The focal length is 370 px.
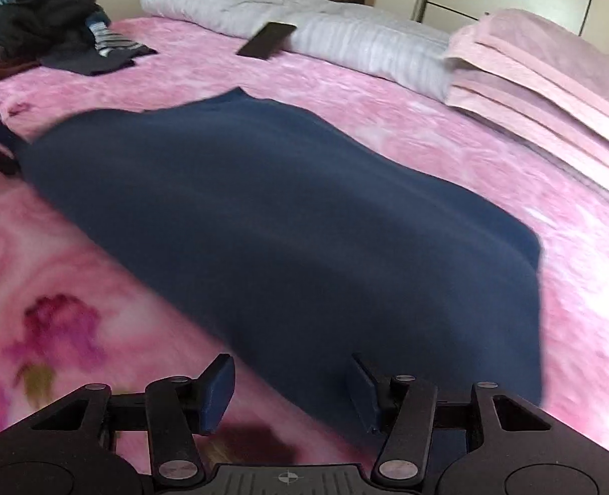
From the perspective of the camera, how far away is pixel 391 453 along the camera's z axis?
0.060 m

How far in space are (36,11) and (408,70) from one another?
827 millimetres

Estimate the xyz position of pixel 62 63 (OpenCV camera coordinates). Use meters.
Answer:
(-0.494, -0.392, 0.590)

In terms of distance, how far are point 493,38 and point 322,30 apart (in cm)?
39.8

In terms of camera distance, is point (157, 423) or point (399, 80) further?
point (399, 80)

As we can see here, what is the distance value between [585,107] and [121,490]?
0.793 meters

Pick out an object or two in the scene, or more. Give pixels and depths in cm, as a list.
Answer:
- phone (266, 39): 80.2 cm

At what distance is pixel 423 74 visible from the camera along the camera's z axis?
0.736 metres

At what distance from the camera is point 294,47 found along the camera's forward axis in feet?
2.722

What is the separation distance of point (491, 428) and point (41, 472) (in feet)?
0.278

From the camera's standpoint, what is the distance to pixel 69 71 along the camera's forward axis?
0.590 meters

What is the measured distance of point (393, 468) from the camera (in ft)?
0.179

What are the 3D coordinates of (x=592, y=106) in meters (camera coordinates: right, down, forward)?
(0.539, -0.274, 0.515)

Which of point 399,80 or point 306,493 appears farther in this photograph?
point 399,80

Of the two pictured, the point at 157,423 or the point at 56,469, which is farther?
the point at 157,423

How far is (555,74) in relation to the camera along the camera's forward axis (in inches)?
21.95

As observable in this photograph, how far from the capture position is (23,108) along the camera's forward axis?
462 mm

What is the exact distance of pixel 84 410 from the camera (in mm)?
71
